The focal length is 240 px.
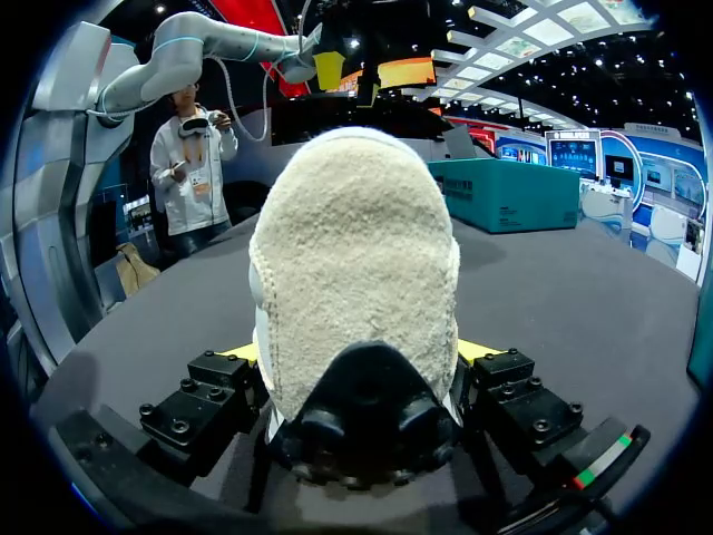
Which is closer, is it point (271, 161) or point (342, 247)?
point (342, 247)

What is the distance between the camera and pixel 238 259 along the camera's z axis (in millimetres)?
360

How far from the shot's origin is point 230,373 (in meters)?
0.062

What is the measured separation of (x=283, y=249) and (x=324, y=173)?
0.023m

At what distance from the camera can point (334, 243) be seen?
0.202 ft

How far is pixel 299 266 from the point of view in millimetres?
61

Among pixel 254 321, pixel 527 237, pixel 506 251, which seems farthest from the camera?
pixel 527 237

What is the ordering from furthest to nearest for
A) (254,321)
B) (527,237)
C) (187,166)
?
1. (187,166)
2. (527,237)
3. (254,321)

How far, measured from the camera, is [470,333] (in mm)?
156

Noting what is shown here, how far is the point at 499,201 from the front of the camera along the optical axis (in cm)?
37.0

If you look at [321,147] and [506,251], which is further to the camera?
[506,251]

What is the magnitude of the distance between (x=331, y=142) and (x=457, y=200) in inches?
20.57

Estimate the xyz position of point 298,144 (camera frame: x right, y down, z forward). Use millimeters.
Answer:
(-695, -1227, 2320)

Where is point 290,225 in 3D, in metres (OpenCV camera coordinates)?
(-0.019, -0.008, 0.061)

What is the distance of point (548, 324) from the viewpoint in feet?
0.471

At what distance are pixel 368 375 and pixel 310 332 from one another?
0.75 inches

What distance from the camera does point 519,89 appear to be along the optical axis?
13.151 ft

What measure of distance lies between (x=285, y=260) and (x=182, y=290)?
299 millimetres

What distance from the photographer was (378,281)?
2.40 inches

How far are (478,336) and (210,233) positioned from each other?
1.275 m

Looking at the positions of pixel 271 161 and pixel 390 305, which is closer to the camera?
pixel 390 305

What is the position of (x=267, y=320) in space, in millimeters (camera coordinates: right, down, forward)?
(-27, 18, 62)

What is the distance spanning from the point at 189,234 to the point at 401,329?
1263 mm
